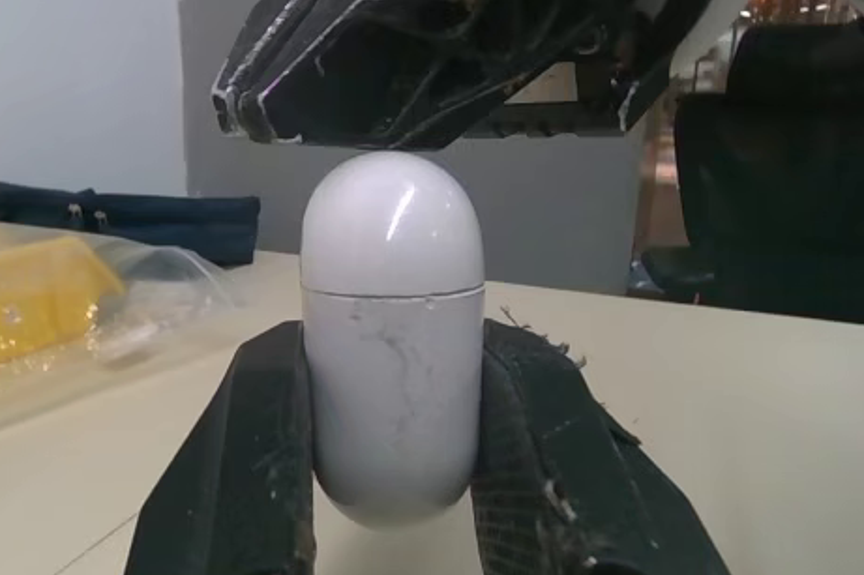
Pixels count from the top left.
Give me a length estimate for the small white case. 0.042 m
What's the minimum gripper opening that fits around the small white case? 0.020 m
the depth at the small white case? 0.075 m
